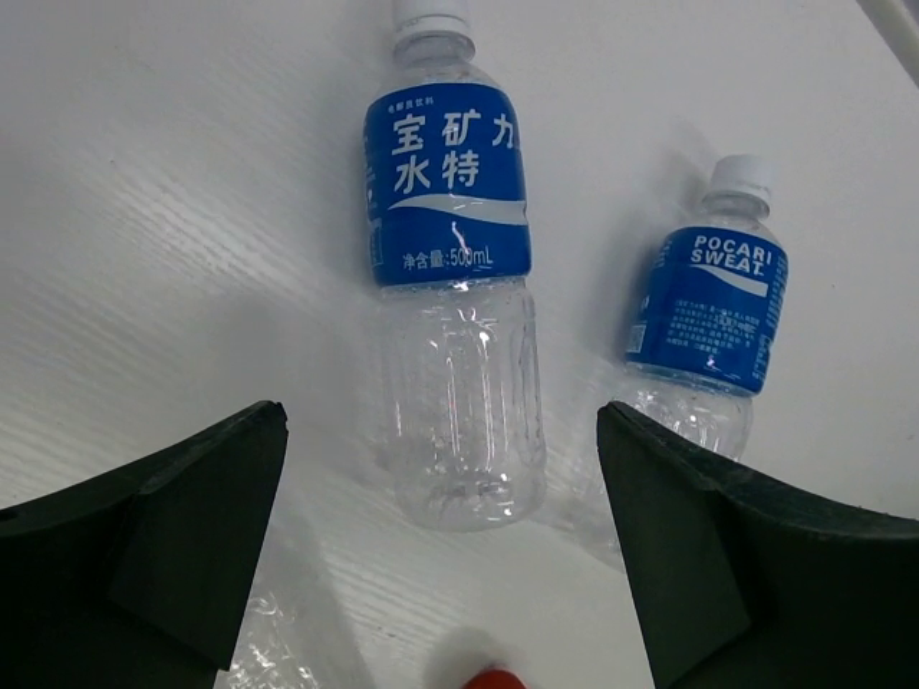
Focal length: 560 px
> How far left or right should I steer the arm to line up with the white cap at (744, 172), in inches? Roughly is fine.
Right by 6 inches.
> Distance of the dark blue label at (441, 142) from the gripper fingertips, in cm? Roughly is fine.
10 centimetres.
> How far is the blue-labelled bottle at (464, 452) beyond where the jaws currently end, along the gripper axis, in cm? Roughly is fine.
5 centimetres.
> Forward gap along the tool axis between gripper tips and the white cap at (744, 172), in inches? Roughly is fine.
6 inches.
